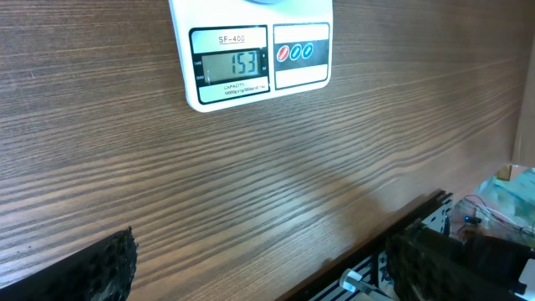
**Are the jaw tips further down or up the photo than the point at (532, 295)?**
Up

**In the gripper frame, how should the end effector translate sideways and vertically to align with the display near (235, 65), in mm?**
Left: 26 millimetres, up: 38 millimetres

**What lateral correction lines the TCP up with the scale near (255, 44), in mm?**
Left: 10 millimetres

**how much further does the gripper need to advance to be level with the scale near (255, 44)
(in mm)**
164 millimetres

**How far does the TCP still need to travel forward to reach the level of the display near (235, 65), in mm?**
152 millimetres

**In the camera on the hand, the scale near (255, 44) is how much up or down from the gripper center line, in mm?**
Up: 53 millimetres

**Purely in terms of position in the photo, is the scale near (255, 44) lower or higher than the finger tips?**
Higher

